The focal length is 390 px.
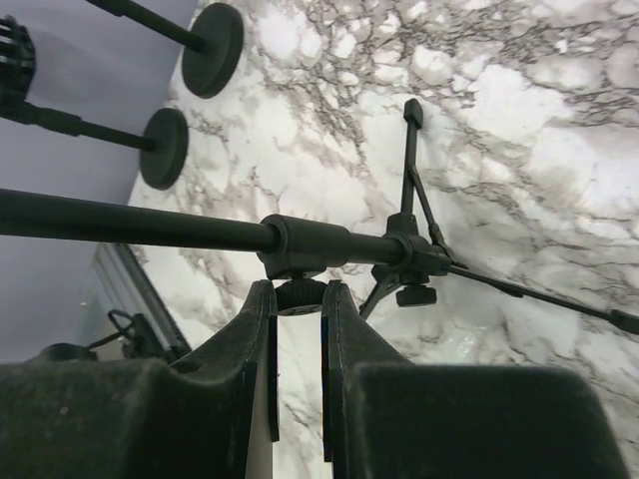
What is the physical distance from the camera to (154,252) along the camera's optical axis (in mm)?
530

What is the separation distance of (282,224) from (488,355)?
0.173m

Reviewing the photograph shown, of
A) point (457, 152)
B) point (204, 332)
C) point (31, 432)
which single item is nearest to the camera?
point (31, 432)

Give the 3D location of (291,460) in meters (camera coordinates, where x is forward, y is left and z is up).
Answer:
(0.337, 0.027, -0.190)

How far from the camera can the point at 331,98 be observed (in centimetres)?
34.1

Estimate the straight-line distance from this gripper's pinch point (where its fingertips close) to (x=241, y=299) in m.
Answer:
0.265

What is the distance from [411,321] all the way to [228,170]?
0.267m

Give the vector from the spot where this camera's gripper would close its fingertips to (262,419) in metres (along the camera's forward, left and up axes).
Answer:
(-0.044, 0.010, -0.028)

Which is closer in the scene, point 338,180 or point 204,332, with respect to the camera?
point 338,180

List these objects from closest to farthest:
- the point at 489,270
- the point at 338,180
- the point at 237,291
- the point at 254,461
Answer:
1. the point at 254,461
2. the point at 489,270
3. the point at 338,180
4. the point at 237,291

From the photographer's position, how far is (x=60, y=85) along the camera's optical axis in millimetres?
502

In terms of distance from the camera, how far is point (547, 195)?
0.225 meters

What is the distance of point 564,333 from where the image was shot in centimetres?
21.4

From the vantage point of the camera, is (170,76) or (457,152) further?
(170,76)

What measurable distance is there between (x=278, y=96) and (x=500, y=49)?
0.694ft

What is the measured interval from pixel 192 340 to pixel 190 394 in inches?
17.14

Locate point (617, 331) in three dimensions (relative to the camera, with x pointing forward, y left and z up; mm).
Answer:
(199, -152, -46)

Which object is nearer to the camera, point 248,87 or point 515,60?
point 515,60

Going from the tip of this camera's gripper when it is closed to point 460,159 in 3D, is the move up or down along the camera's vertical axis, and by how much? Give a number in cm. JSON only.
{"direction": "up", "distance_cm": 7.5}

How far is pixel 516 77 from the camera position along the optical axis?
0.793 ft

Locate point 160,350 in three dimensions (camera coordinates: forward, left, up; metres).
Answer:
(0.492, 0.204, -0.138)

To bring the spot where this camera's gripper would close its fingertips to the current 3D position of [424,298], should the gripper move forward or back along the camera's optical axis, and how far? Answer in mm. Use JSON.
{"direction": "forward", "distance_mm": 66}

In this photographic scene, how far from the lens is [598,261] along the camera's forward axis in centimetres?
20.6

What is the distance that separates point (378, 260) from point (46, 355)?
15.41 inches

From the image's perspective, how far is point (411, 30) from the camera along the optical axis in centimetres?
29.4

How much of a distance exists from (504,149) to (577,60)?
0.060 m

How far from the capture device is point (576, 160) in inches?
8.54
